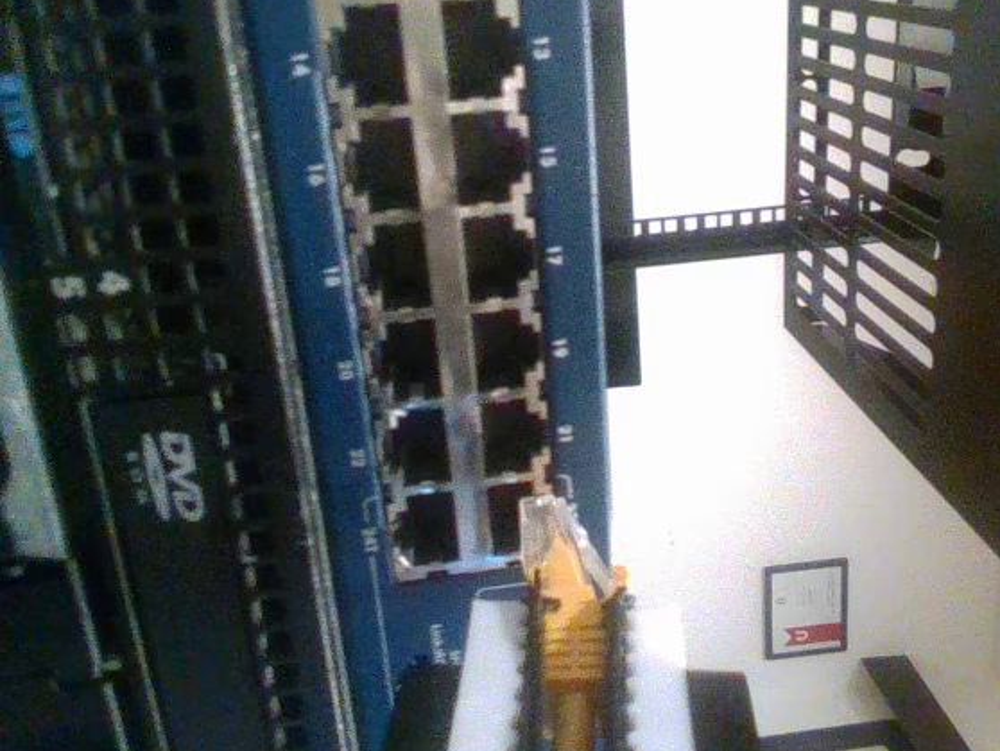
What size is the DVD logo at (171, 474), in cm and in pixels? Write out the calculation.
True size: about 1.3 cm
Edge pixels: (163, 432), (181, 518)
Size in pixels = sqrt((181 - 163)^2 + (518 - 432)^2) = 88 px
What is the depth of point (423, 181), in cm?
14.7
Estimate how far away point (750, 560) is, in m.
3.099
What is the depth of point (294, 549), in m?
0.154
